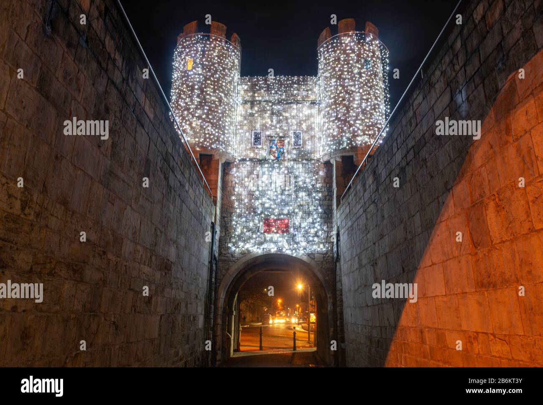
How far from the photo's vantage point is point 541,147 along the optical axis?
2.48m

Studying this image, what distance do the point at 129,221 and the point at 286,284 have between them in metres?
35.9

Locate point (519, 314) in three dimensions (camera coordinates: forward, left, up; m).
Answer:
(2.67, -1.88, -0.85)

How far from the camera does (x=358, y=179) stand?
802 centimetres

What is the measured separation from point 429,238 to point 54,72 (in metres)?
4.21

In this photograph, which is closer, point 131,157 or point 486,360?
point 486,360

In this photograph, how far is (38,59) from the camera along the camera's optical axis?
262 cm

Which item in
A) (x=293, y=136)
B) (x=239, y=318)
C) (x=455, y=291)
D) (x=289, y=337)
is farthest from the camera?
(x=289, y=337)

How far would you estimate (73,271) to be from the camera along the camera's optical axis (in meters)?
3.06

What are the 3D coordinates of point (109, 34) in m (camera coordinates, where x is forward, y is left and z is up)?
(3.77, 1.73, 1.79)

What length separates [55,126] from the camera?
9.30 feet

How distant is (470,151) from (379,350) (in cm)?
404

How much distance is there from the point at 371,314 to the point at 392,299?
1.32 m

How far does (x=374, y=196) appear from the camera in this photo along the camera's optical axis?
21.9 ft

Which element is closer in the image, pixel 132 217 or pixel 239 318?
pixel 132 217

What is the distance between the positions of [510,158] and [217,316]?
10.2 metres

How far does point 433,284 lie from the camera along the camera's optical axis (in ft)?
13.6

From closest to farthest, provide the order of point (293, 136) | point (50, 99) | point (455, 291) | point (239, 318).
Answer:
point (50, 99), point (455, 291), point (293, 136), point (239, 318)

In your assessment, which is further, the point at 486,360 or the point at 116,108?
the point at 116,108

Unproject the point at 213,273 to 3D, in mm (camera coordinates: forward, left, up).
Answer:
(10945, 1794, -2201)

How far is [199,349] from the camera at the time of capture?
8273 millimetres

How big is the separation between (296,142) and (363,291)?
24.1ft

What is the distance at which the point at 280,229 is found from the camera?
1227 cm
